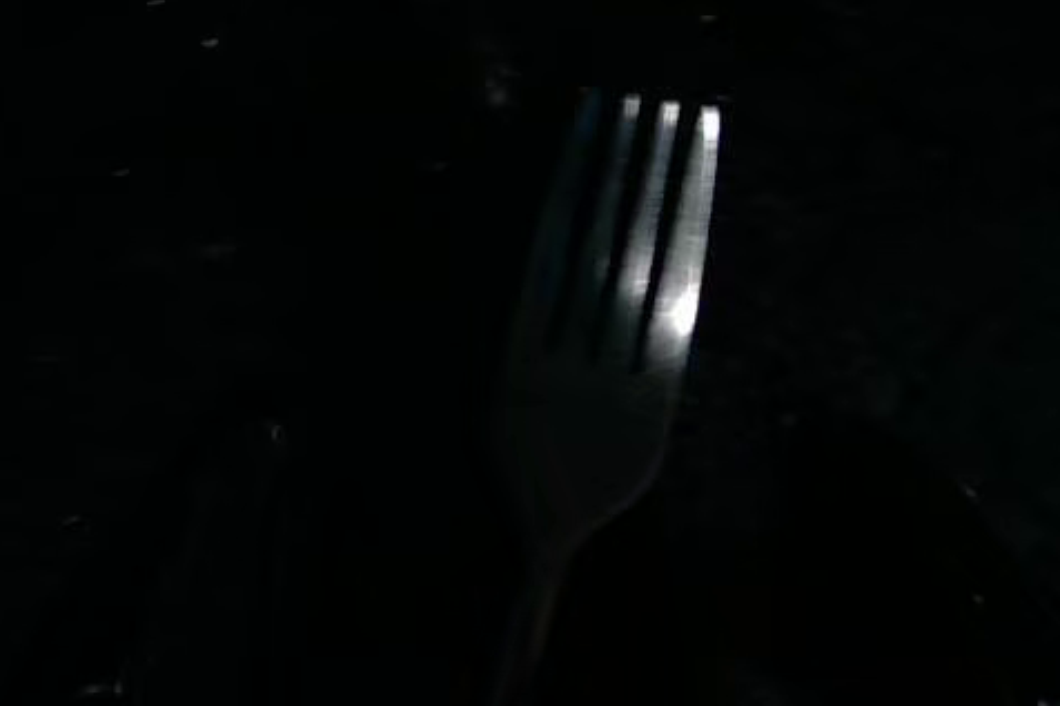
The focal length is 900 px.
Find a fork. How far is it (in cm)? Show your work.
Position in the image: (600, 337)
Endpoints: (493, 427), (661, 465)
Apparent size = sqrt((661 - 493)**2 + (465 - 427)**2) = 172 px
True size ~ 2.0 cm
Depth = focal length * true size / apparent size = 900 * 2.0 / 172 = 10.5 cm
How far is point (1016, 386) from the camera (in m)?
0.111
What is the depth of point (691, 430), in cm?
11.6
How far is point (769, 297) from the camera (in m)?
0.118
